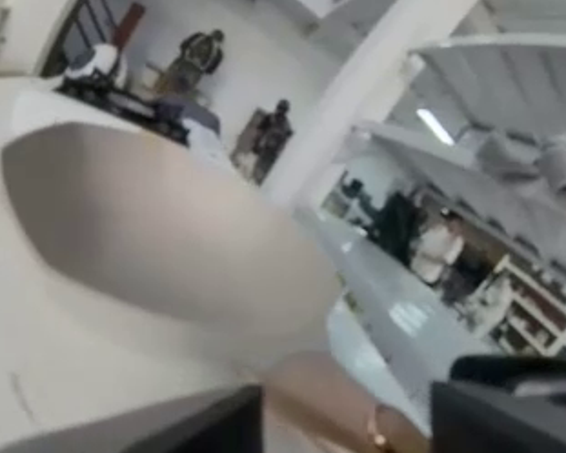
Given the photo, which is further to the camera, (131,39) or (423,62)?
(131,39)

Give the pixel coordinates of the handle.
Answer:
(384, 450)

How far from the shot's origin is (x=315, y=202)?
1.31 meters

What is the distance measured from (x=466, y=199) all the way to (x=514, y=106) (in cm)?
43.5

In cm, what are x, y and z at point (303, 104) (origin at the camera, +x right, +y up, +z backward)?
(28.8, 211.3, -459.0)

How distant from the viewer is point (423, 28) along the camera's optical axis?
3.301 feet

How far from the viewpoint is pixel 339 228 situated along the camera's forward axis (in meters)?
1.19

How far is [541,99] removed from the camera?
0.63 m

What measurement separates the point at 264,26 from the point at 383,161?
3580 millimetres

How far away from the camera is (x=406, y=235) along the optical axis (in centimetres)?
123.7

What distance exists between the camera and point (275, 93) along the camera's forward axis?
4421 mm

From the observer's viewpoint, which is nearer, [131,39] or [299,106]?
[131,39]

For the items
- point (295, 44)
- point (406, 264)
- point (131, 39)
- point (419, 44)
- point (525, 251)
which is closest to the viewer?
point (525, 251)

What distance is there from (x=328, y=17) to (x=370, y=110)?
2555mm

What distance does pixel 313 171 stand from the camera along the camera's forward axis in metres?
1.24

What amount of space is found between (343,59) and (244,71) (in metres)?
1.64

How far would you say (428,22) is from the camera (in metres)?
1.00

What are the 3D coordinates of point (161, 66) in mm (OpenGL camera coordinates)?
(-1893, 2376, -3839)
